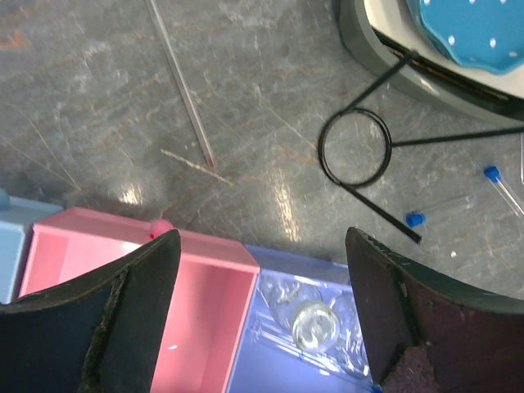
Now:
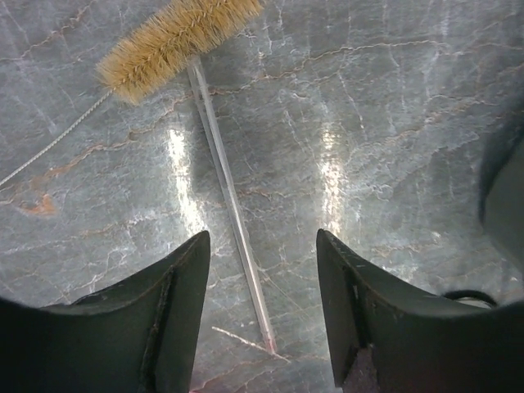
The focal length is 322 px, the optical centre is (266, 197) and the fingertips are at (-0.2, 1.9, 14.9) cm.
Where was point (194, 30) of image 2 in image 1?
out of view
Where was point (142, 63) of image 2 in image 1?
out of view
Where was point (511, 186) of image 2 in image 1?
out of view
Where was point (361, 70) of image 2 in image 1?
out of view
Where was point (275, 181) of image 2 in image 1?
[191, 17]
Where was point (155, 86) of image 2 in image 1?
out of view
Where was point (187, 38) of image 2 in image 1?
out of view
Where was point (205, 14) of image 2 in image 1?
out of view
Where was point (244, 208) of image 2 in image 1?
[172, 39]
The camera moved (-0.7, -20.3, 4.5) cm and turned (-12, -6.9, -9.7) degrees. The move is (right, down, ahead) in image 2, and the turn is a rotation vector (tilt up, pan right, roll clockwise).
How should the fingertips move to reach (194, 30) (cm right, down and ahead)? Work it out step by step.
Same point in image 1: out of view, so can't triangulate
Depth ~ 14.5 cm
Right of the camera = (x - centre x) * depth / focal length = (194 - 266) * 14.5 / 322 = -3.2 cm
Down from the camera = (y - centre y) * depth / focal length = (30 - 197) * 14.5 / 322 = -7.5 cm
Offset = (right, down, depth) - fingertips = (-3.2, -7.5, 14.5) - (-0.2, 1.9, 14.9) = (-3.0, -9.4, -0.4) cm
Would the fingertips close on that exact spot? no
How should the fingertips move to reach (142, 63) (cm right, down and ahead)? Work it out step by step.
Same point in image 1: out of view, so can't triangulate
Depth ~ 14.8 cm
Right of the camera ~ -5.8 cm
Down from the camera ~ -6.3 cm
Offset = (right, down, depth) - fingertips = (-5.8, -6.3, 14.8) - (-0.2, 1.9, 14.9) = (-5.6, -8.2, -0.1) cm
Would the fingertips close on that exact spot? no
